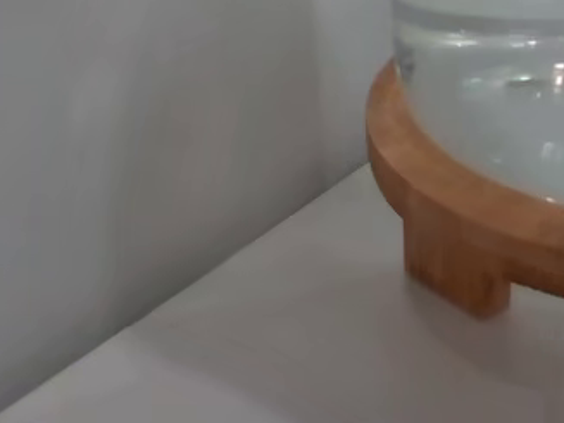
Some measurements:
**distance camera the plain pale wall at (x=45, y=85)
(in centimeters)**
31.9 cm

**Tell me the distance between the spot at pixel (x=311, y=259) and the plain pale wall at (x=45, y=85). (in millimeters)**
120 mm

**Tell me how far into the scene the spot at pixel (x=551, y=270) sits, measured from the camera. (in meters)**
0.202 m

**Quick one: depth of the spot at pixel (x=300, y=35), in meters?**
0.401 m

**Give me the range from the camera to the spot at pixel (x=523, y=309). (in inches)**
13.8 in

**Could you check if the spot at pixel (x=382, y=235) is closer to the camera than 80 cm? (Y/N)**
Y

